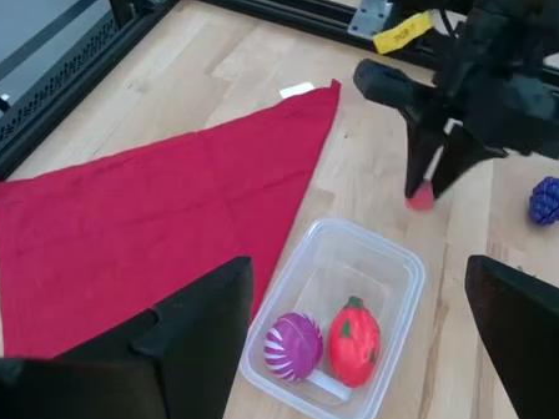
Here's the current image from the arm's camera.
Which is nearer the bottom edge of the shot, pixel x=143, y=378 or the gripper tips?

pixel x=143, y=378

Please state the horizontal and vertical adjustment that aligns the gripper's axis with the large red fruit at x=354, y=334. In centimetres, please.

1.4 centimetres right and 16.8 centimetres down

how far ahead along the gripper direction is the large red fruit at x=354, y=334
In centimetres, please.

~19.5 centimetres

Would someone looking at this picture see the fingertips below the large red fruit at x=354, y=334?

no

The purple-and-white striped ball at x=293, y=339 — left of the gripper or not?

yes

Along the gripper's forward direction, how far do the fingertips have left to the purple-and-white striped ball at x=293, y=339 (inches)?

~7.3 inches

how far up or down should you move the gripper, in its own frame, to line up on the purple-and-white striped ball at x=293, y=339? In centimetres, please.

16.7 centimetres down

